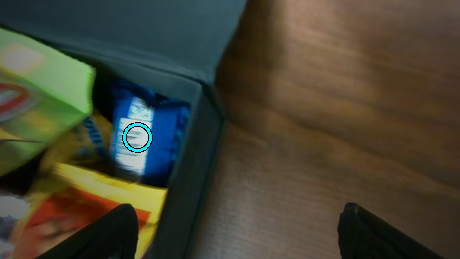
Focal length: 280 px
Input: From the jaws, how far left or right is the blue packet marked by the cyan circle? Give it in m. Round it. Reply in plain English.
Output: 0.05 m to the left, roughly.
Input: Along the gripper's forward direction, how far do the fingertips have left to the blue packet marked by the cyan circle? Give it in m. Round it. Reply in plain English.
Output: About 0.05 m.
